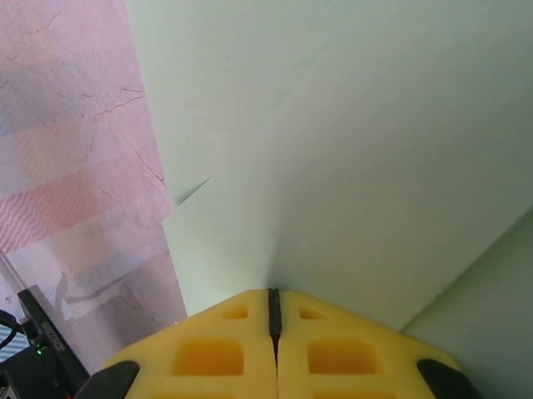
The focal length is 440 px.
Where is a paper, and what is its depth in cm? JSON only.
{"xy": [476, 77], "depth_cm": 4.7}
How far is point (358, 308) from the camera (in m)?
0.075
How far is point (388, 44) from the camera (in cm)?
5.4
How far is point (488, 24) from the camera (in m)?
0.044
